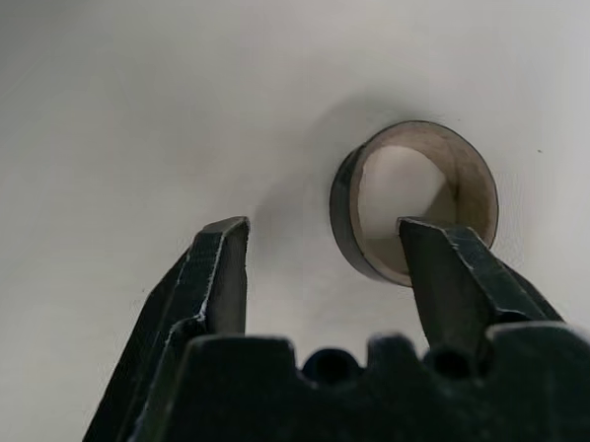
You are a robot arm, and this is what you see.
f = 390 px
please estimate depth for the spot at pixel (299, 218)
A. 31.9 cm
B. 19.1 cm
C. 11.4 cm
C
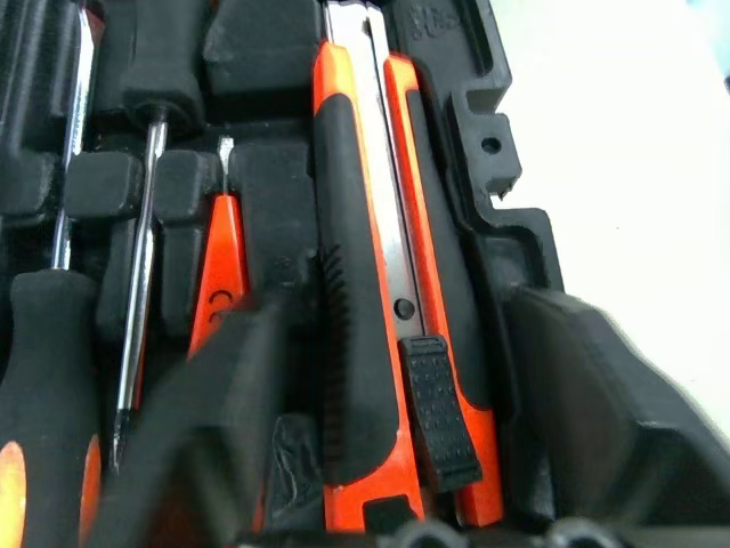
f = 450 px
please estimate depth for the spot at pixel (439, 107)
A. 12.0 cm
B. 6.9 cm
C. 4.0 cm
A
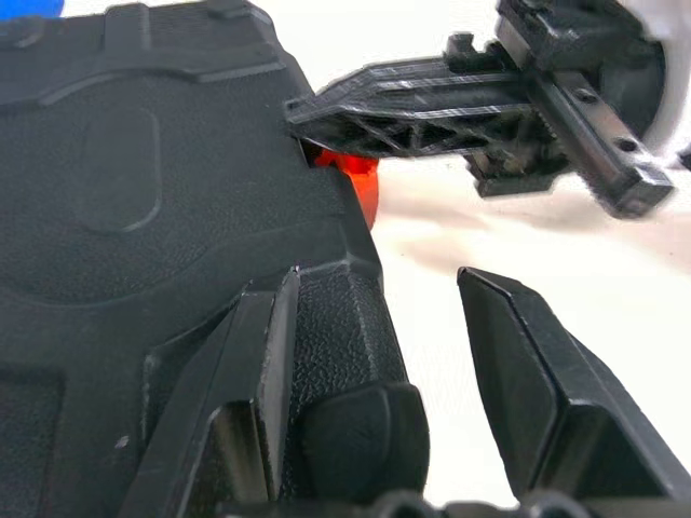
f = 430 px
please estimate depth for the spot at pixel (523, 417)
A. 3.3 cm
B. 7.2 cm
B
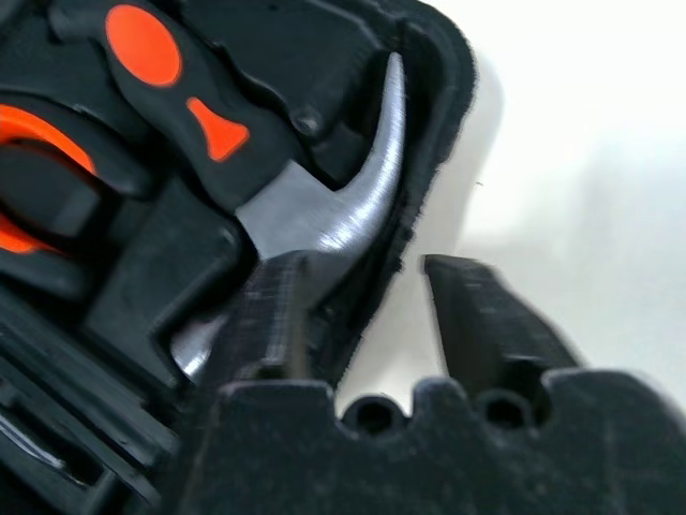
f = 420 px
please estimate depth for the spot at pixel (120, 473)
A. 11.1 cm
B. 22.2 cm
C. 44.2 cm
A
